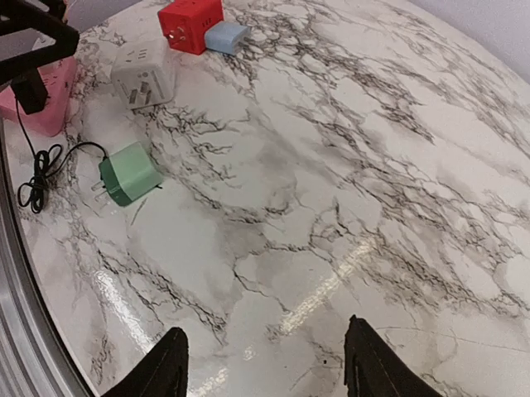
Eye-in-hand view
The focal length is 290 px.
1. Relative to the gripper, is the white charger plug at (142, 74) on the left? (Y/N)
Y.
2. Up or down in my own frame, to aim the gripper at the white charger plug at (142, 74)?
Up.
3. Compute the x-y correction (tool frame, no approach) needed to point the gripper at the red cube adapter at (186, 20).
8.2 cm left; 14.8 cm up.
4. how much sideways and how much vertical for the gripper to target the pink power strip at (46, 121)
24.5 cm left; 5.1 cm up.
